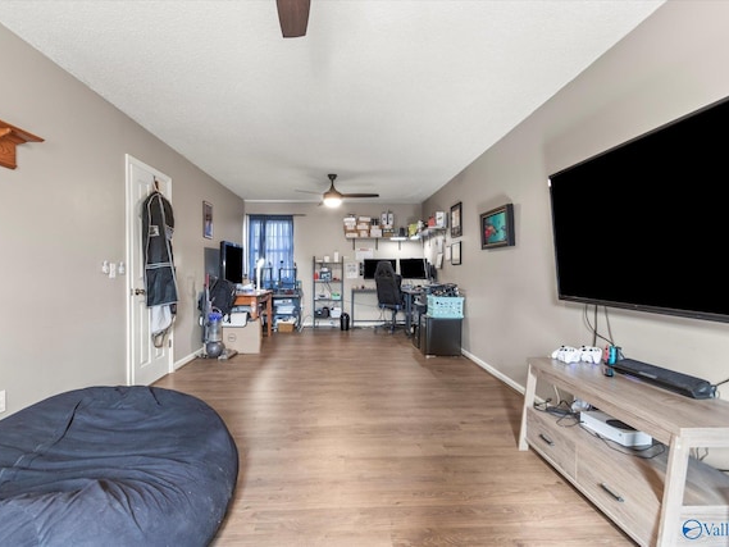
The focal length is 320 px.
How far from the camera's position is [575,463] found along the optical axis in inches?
65.1

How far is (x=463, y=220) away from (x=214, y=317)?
349 centimetres

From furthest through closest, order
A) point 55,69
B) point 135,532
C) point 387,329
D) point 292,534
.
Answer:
point 387,329 → point 55,69 → point 292,534 → point 135,532

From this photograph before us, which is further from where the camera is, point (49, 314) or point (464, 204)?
point (464, 204)

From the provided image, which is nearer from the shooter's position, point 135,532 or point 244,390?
point 135,532

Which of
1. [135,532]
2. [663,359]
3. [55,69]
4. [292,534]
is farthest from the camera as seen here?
[55,69]

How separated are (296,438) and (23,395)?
1.67 metres

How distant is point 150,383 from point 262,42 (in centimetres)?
315

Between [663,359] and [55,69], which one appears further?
[55,69]

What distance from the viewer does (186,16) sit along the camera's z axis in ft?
5.52

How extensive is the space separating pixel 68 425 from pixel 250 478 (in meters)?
0.92

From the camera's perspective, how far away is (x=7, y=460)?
1.19m

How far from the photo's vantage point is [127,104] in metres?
2.60

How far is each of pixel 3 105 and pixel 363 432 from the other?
9.79 ft

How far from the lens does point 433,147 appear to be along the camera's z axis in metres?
3.65

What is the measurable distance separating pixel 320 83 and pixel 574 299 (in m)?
2.28

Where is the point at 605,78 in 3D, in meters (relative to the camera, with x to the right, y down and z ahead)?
(1.50, -1.21, 2.08)

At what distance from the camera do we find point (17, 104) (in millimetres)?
1827

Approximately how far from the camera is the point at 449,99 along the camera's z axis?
2631mm

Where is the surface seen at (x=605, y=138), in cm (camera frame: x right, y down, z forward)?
(149, -83, 207)

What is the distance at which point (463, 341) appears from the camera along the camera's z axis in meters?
4.35

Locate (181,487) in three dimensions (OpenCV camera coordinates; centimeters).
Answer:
(-68, 79, 115)

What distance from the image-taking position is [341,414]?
2.54 metres
